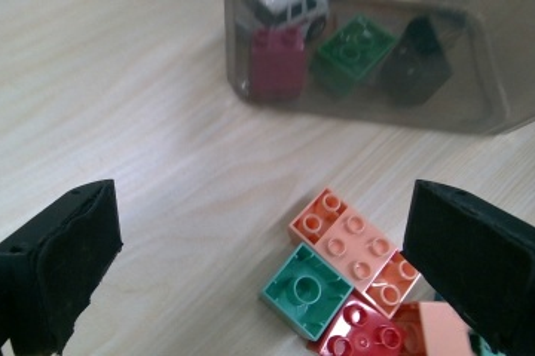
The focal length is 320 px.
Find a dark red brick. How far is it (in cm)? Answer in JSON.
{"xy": [278, 63], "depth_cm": 18.0}
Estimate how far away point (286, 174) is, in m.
0.20
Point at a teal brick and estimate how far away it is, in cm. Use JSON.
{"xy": [306, 289], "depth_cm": 15.5}
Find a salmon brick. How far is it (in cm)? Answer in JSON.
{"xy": [354, 245], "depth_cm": 16.2}
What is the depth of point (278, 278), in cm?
15.7
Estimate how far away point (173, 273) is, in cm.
17.0
